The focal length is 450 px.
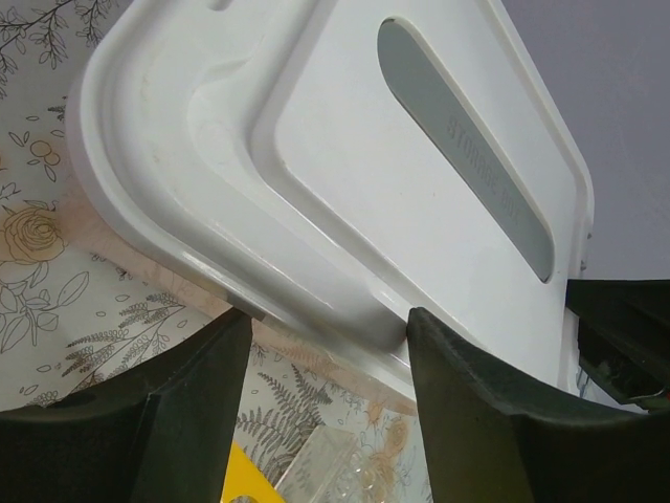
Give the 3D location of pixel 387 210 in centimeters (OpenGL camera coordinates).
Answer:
(1.8, 1.4, -15.0)

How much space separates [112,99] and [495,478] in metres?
0.100

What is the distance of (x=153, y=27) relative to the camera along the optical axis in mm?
99

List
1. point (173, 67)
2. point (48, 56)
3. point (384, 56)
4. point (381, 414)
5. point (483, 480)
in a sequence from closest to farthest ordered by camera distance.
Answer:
point (483, 480)
point (173, 67)
point (384, 56)
point (48, 56)
point (381, 414)

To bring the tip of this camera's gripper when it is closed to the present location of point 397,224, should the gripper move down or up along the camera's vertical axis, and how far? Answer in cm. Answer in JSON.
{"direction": "up", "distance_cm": 2.9}

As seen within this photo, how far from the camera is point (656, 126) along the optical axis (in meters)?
0.502

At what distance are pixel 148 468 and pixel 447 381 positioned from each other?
0.194ft

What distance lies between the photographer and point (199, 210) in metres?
0.102

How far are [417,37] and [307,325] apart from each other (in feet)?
0.393

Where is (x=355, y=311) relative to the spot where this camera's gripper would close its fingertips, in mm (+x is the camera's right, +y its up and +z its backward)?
(8, 3, 17)

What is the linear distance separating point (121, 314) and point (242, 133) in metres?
0.163

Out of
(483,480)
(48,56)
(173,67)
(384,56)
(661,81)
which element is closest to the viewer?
(483,480)

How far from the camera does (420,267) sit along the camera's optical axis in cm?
15.9

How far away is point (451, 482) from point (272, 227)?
0.235 feet

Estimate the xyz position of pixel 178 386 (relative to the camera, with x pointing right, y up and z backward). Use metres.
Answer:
(-0.028, -0.024, -0.081)

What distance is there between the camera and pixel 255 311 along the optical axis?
11.8cm

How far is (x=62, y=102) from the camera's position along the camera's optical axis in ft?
0.743

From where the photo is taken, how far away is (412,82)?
168 mm

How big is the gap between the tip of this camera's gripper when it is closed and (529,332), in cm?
12.1

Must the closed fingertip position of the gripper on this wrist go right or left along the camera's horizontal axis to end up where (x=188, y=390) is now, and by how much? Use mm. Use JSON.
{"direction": "left", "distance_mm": 27}

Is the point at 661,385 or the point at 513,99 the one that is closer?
the point at 513,99

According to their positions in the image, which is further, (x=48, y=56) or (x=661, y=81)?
(x=661, y=81)

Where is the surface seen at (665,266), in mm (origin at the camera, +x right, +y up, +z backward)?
(432, -20, -581)

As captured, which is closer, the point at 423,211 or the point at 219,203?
the point at 219,203

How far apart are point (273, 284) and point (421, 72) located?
10.7cm

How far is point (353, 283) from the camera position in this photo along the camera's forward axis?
134 millimetres

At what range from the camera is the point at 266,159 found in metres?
0.118
